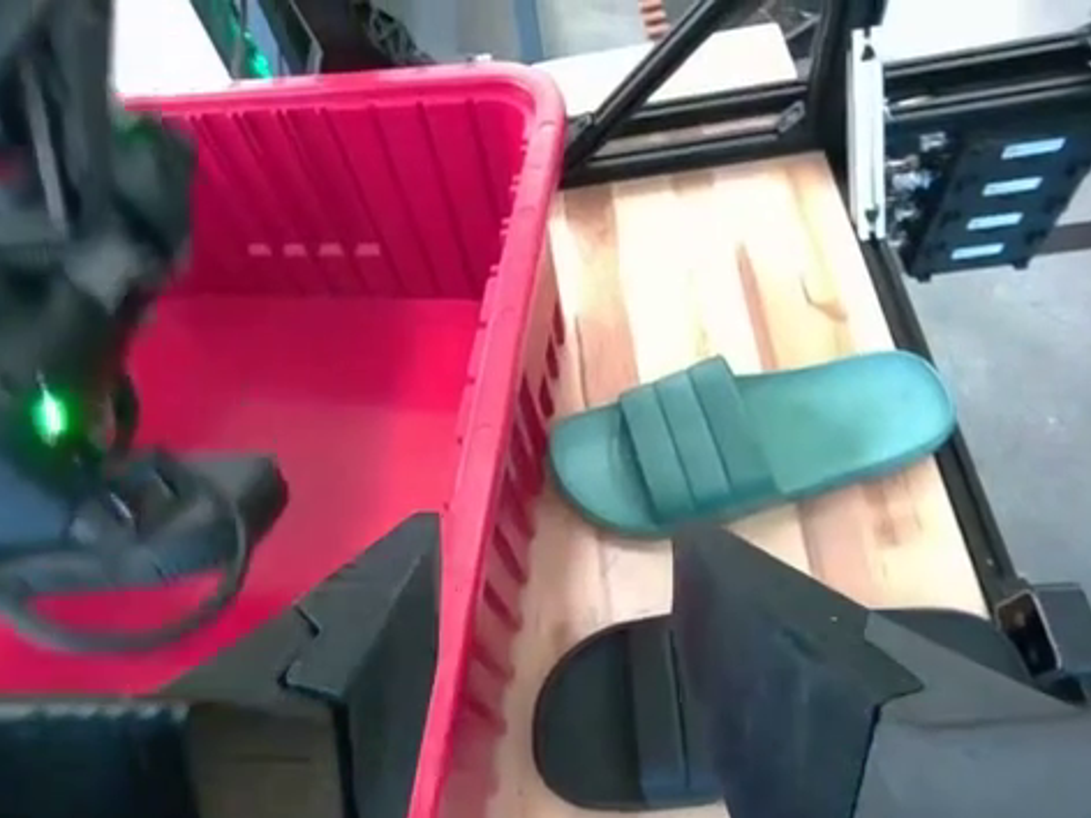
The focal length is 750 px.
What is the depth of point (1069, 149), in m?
0.635
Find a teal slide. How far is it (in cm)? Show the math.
Position in the image: (717, 442)
Endpoints: (560, 487), (937, 374)
Size in the image = sqrt((937 - 560)**2 + (487 - 374)**2) = 394 px
Real size ~ 26.0 cm
Distance from the camera = focal length * real size / size in the image = 750 * 26.0 / 394 = 49.5 cm
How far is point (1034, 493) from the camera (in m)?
1.293
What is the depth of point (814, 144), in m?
0.643
